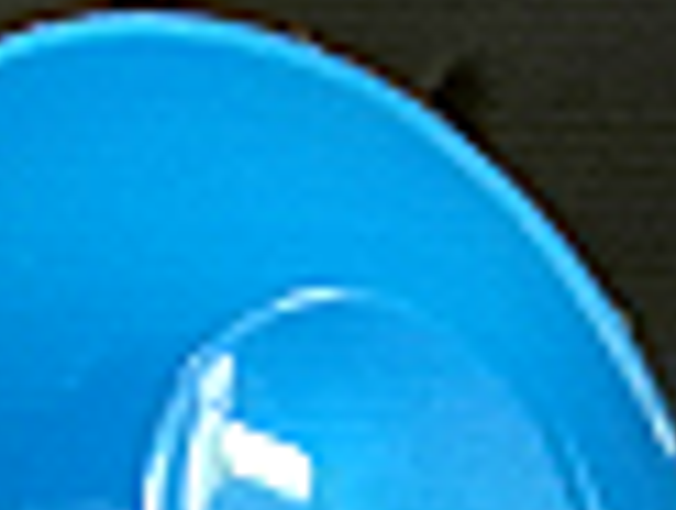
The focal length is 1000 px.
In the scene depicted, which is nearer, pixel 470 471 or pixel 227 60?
pixel 227 60

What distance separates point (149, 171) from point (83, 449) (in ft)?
0.21

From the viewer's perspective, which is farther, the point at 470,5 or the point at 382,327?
the point at 470,5

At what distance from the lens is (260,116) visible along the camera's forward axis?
0.519 feet

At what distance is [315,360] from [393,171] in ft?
0.20

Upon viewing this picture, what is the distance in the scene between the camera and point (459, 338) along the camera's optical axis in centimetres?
17.3

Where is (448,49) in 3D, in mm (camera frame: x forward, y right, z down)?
(441, 49, -91)

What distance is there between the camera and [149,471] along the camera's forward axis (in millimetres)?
215

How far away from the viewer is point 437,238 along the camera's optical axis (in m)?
0.16

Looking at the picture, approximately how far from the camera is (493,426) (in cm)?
17.4

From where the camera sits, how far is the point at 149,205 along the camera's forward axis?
187 mm

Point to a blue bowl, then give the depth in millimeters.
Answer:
(182, 415), 214 millimeters

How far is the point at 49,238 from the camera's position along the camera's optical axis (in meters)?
0.19

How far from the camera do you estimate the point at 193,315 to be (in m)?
0.21

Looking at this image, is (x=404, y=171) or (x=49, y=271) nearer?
(x=404, y=171)

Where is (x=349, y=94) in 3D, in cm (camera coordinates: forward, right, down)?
(14.1, 0.2, -2.3)

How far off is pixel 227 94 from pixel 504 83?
28.9 centimetres

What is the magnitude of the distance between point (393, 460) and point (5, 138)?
87 mm
